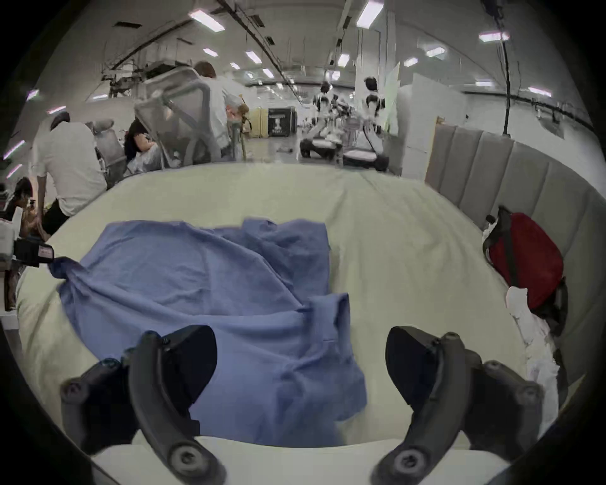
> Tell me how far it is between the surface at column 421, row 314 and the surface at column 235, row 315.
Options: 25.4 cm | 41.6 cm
25.4 cm
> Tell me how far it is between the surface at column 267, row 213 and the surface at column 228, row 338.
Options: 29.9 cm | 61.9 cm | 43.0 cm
29.9 cm
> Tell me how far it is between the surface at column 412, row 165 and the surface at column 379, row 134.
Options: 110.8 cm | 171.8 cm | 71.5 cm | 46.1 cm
71.5 cm
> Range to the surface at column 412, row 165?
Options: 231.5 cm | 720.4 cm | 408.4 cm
231.5 cm
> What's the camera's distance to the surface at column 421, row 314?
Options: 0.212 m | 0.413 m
0.212 m
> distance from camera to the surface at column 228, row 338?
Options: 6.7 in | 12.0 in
6.7 in
